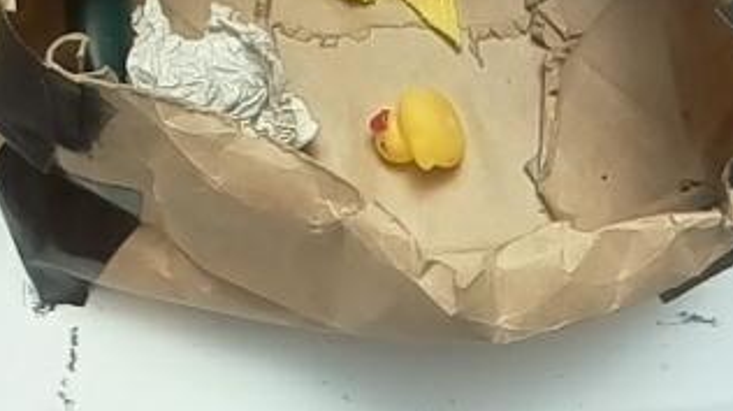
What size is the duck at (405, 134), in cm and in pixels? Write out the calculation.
Real size ≈ 3.3 cm
Edge pixels: (373, 143), (461, 121)
Apparent size = √((461 − 373)² + (143 − 121)²) = 91 px
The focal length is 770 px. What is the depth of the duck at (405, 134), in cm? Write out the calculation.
Depth = focal length × real size ÷ apparent size = 770 × 3.3 ÷ 91 = 27.9 cm
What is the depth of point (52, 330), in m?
0.286
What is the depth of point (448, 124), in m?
0.275
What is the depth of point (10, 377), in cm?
28.4
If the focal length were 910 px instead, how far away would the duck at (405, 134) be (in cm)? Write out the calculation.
Depth = focal length × real size ÷ apparent size = 910 × 3.3 ÷ 91 = 33.0 cm
